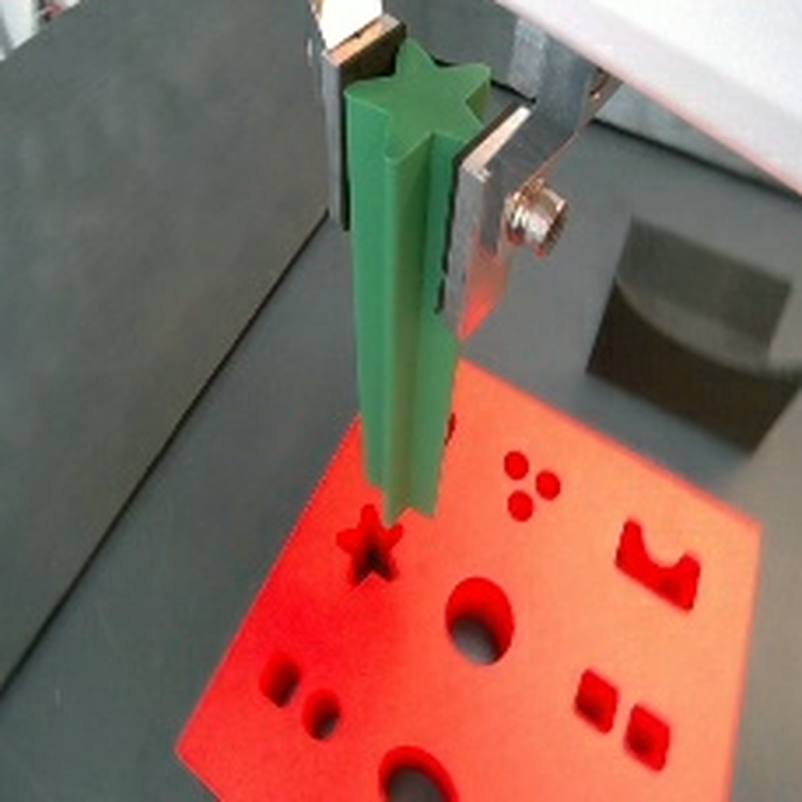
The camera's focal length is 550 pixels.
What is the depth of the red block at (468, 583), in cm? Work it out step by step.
Physical size ≈ 26.3 cm
Opposite edges: (267, 583), (754, 583)
Apparent size = 754 - 267 = 487 px
Depth = focal length * physical size / apparent size = 550 * 26.3 / 487 = 29.7 cm
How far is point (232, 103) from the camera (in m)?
0.45
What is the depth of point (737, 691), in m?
0.27
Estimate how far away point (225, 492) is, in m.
0.39
